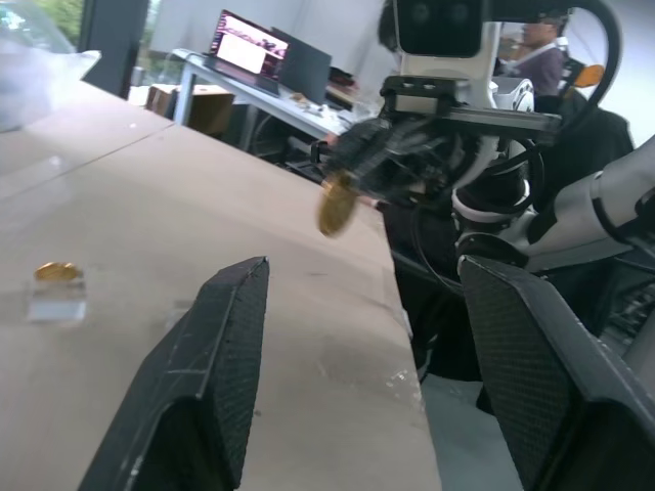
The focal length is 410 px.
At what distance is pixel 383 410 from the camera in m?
0.30

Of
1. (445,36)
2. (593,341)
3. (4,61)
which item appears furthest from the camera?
(4,61)

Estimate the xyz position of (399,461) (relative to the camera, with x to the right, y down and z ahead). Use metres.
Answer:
(0.048, 0.145, 0.269)

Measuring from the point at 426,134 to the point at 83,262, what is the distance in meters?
0.27

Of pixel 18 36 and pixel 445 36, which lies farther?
pixel 18 36

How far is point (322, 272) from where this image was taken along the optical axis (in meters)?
0.45

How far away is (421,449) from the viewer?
286 mm

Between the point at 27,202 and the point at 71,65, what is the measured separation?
0.22m

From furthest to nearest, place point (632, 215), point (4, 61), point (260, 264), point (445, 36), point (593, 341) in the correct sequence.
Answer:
point (4, 61) → point (632, 215) → point (445, 36) → point (260, 264) → point (593, 341)

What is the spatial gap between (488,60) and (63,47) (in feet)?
1.58

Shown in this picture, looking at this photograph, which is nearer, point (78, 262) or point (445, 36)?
point (445, 36)

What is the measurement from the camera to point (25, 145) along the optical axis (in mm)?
432

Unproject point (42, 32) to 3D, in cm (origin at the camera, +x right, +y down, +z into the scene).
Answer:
(-30.7, -23.2, 42.9)

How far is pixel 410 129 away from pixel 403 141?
1.2 cm

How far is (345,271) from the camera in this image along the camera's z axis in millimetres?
478

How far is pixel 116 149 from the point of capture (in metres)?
0.51

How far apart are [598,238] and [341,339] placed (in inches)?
8.86

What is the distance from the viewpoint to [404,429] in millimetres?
297

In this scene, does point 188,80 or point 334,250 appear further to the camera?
point 188,80

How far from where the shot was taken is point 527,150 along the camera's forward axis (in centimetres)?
27.8

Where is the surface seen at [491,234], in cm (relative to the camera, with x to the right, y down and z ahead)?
(14.7, -1.1, 36.2)

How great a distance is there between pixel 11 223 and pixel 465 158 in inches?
13.37

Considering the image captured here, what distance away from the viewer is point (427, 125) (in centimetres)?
18.9
